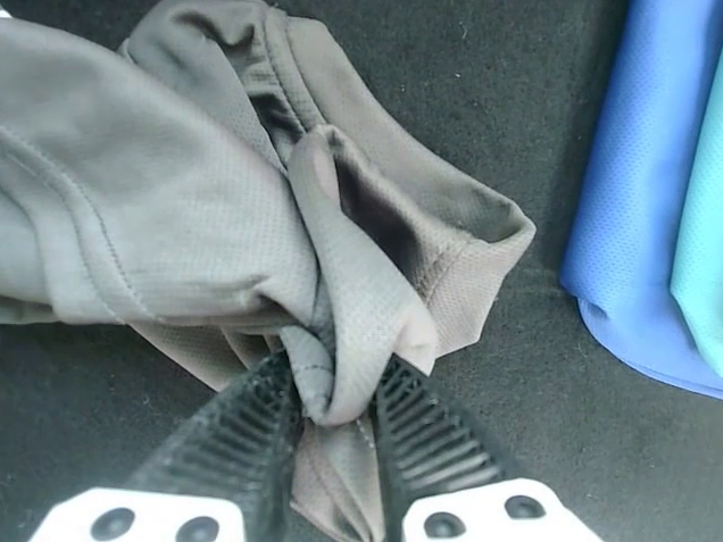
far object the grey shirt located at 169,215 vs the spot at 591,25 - the spot at 591,25
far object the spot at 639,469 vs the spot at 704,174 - the spot at 639,469
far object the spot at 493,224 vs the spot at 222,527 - the spot at 493,224
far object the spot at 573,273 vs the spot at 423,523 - the spot at 573,273
